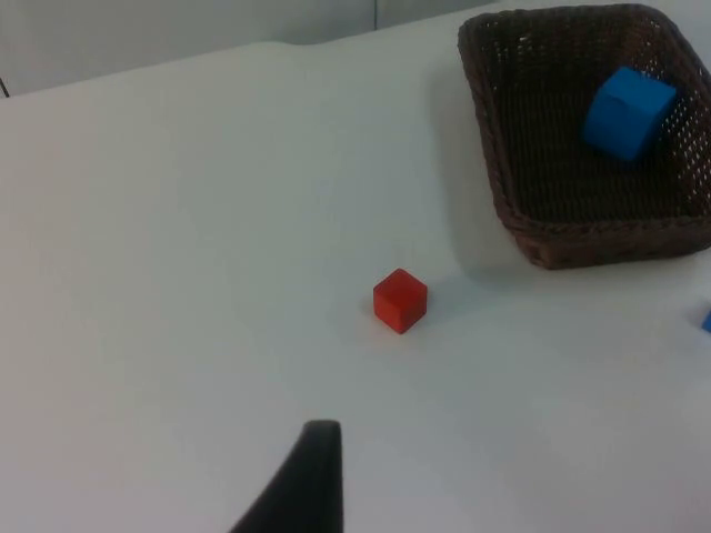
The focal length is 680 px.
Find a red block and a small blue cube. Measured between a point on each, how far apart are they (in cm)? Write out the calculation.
Red block: pixel (401, 293), depth ~ 47.4 cm
Small blue cube: pixel (630, 108), depth ~ 54.3 cm
Offset across the image ~ 23.5 cm
Depth offset = 54.3 - 47.4 = 6.9 cm
Straight-line distance = sqrt(offset across the image**2 + depth offset**2) = sqrt(23.5**2 + 6.9**2) = 24.5 cm
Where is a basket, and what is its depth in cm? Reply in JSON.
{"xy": [576, 205], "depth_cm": 55.2}
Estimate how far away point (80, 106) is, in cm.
67.5
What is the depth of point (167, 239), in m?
0.555
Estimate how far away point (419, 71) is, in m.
0.702
